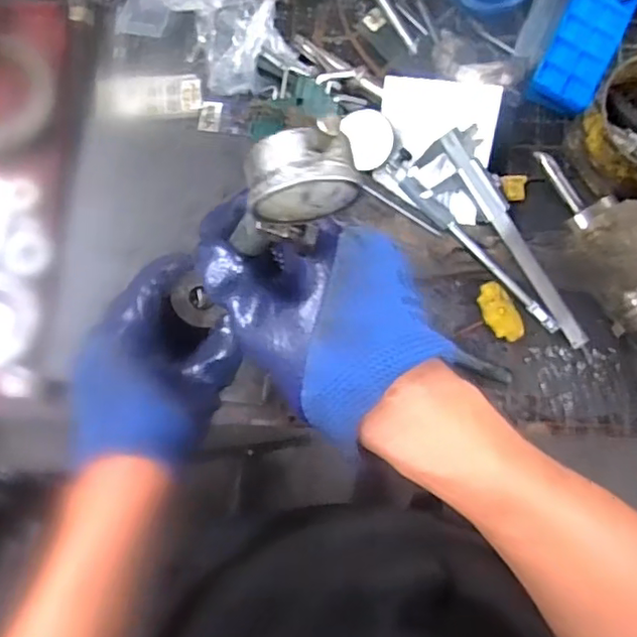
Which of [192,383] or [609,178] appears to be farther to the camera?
[609,178]

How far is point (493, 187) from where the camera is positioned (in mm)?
557

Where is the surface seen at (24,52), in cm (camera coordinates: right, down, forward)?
(-28.2, -25.4, 59.3)

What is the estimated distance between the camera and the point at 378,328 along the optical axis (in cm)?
26.2

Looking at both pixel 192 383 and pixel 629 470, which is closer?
pixel 192 383

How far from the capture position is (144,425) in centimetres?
35.9

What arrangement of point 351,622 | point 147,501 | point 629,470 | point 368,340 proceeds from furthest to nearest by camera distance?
point 629,470 > point 147,501 > point 351,622 > point 368,340

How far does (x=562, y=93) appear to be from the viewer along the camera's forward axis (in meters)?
0.576

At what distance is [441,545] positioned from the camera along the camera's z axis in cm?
38.4

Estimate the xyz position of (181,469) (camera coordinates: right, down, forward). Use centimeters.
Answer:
(-8.3, 9.2, 37.0)

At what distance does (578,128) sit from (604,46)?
0.264 ft

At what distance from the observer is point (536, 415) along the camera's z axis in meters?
0.567

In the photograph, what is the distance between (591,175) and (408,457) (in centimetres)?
42.3

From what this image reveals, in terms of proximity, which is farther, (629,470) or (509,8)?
(629,470)

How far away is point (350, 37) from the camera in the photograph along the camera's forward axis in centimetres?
61.5

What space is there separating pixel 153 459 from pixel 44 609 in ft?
0.325

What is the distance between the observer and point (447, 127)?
559mm

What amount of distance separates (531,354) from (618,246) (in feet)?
0.395

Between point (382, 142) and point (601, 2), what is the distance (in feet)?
0.805

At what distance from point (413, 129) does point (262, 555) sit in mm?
389

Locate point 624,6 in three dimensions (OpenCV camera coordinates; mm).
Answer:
(284, -289, 590)

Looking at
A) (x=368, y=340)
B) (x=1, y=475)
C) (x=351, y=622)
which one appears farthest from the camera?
(x=1, y=475)

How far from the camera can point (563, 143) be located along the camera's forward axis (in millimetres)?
586
